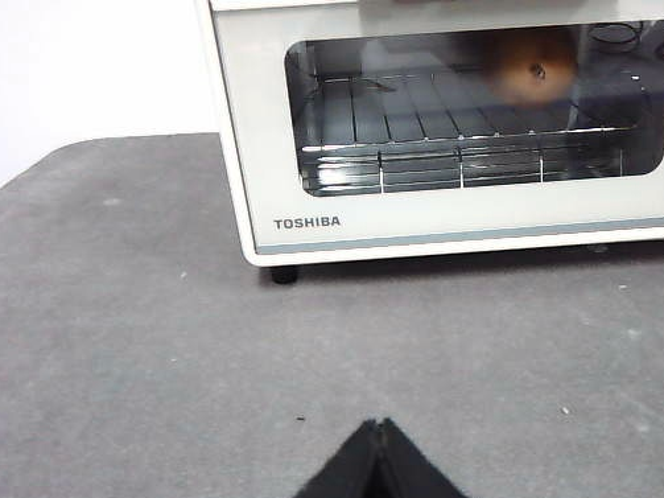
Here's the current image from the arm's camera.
alignment offset from the tool axis to the oven - 15.5 cm to the right and 6.6 cm up
fingertips to the oven along approach axis - 26.4 cm
